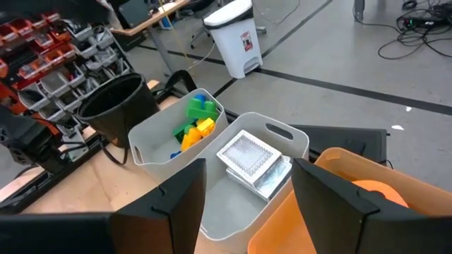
Where does the block at column 206, row 127 sit laterally compared with the fingertips? 51mm to the left.
How far must I push the gripper forward so the fingertips line up with the block at column 206, row 127? ~318mm.
